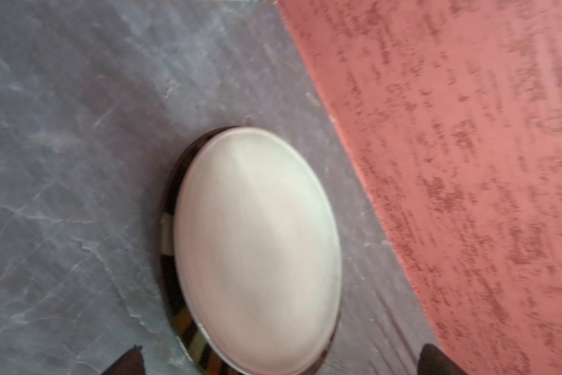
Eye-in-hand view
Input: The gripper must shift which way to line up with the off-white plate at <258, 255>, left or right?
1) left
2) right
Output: 1
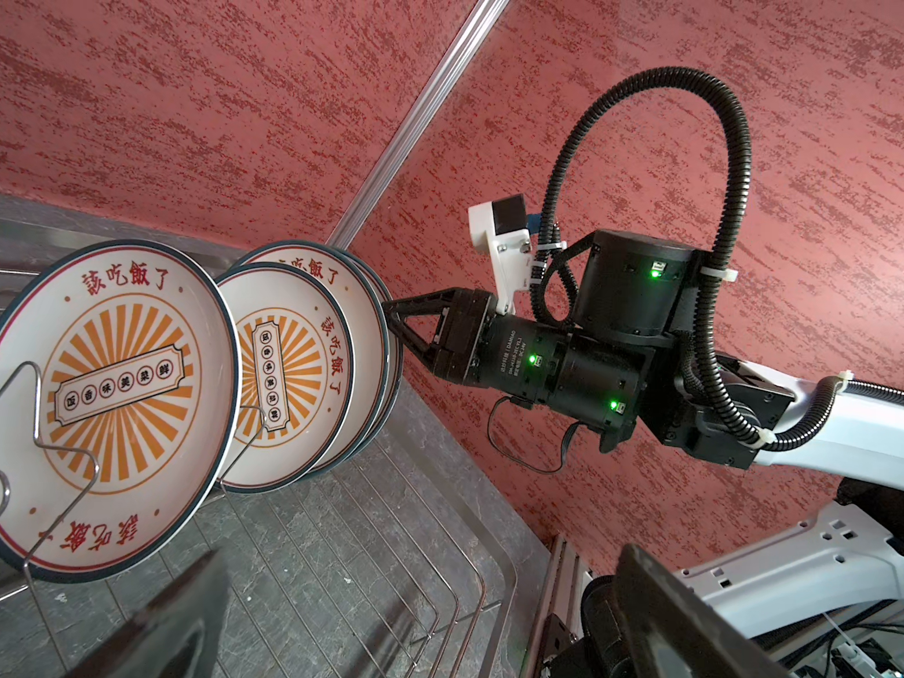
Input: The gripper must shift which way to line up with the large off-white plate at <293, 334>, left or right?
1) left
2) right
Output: 1
